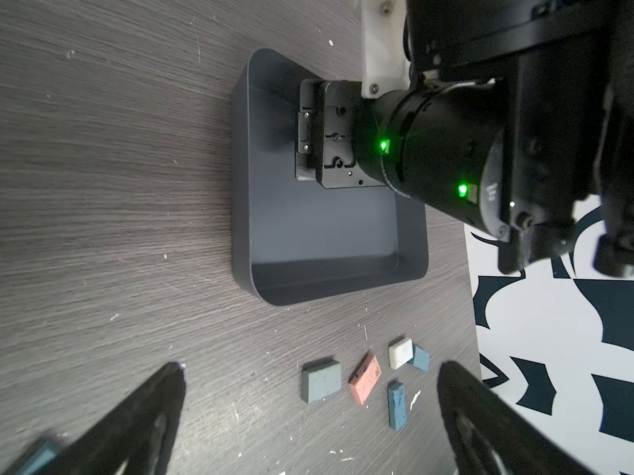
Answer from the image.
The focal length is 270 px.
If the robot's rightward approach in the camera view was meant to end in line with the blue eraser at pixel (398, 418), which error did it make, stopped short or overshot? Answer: Stopped short
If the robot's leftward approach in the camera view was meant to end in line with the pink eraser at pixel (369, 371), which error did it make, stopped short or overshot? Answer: Overshot
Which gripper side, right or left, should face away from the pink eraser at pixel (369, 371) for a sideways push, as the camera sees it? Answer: Left
